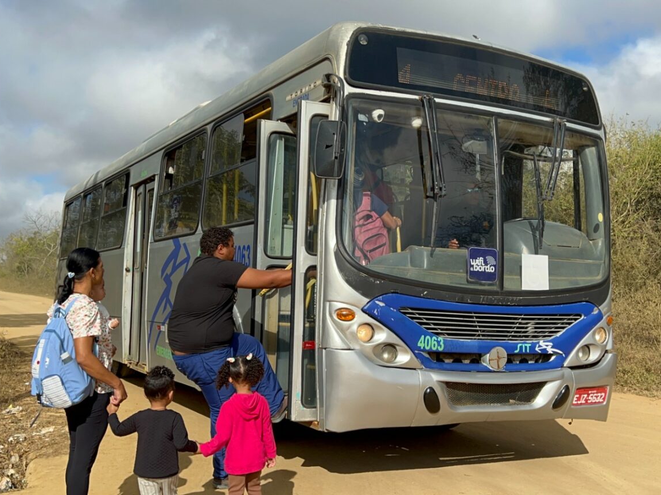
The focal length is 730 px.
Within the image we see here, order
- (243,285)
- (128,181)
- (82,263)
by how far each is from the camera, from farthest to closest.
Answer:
1. (128,181)
2. (243,285)
3. (82,263)

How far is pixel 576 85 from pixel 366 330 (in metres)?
2.96

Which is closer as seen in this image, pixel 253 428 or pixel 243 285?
pixel 253 428

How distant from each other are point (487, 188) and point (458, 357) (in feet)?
4.21

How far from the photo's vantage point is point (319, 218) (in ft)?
17.1

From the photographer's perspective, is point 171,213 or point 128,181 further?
point 128,181

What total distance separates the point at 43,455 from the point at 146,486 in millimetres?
2882

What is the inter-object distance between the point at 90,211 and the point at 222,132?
5.66m

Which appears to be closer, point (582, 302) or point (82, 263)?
point (82, 263)

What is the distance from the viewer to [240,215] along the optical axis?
6.45 meters

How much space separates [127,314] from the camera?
32.1 ft

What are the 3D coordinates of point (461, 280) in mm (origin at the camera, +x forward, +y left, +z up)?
(5272, -942, -238)

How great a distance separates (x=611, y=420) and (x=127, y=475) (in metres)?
5.16

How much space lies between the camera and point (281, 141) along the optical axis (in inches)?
229

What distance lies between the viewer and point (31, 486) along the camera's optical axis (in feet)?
18.2

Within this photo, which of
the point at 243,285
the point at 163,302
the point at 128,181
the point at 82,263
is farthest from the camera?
the point at 128,181

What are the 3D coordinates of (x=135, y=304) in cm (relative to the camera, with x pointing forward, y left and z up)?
(947, 251, -73)

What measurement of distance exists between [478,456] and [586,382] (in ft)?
4.07

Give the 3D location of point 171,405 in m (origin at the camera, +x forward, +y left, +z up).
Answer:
(8.68, 1.87, -1.87)

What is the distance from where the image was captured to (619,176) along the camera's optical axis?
48.8ft

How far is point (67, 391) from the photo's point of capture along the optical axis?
3873 millimetres

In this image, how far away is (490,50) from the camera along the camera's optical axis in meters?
5.85

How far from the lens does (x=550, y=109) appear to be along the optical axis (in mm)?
5975
